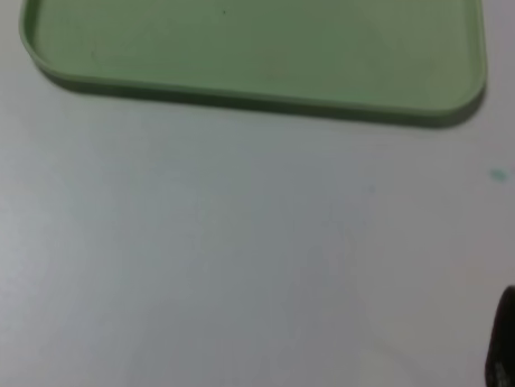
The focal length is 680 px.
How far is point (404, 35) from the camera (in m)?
0.398
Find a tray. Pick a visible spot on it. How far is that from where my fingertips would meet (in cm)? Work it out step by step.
Where the fingertips would meet: pixel (203, 347), depth ≈ 12.4 cm
Tray: pixel (256, 98), depth ≈ 37.1 cm
Ahead = object depth − fingertip depth = 37.1 − 12.4 = 24.7 cm
Right of the fingertips ≈ 3.6 cm
Down from the fingertips ≈ -7.6 cm
Distance = √(ahead² + right² + down²) = √(24.7² + 3.6² + (-7.6)²) = 26.1 cm
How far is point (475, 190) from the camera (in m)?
0.368
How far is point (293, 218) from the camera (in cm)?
35.7
